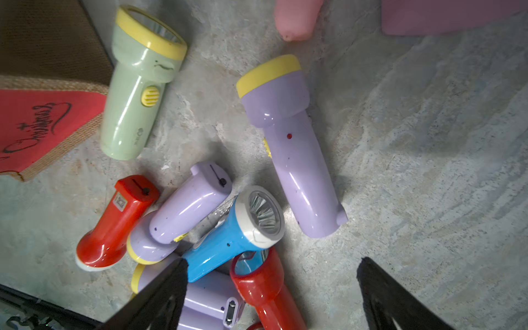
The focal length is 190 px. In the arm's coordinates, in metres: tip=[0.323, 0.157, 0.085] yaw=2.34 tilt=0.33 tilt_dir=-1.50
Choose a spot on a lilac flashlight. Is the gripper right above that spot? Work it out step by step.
Lilac flashlight: at (288, 148)
Going straight down, the gripper lands at: (287, 213)
Offset right in the picture ≈ 0.000 m
Offset up in the picture ≈ 0.050 m
Picture right, in the arm's axes = (cos(yaw), sin(yaw)) = (cos(2.34), sin(2.34)) = (-0.696, 0.718)
Picture up, in the arm's axes = (-sin(yaw), cos(yaw)) = (-0.718, -0.696)
Move = offset right * picture right + offset up * picture up = 0.000 * (-0.696, 0.718) + 0.050 * (-0.718, -0.696) = (-0.036, -0.035) m
Target = tip + move = (0.323, 0.157) + (-0.036, -0.035) = (0.287, 0.122) m
Length of the move = sqrt((-0.036)^2 + (-0.035)^2) = 0.050 m
Lined up (within 0.02 m)? 0.050 >= 0.02, so no
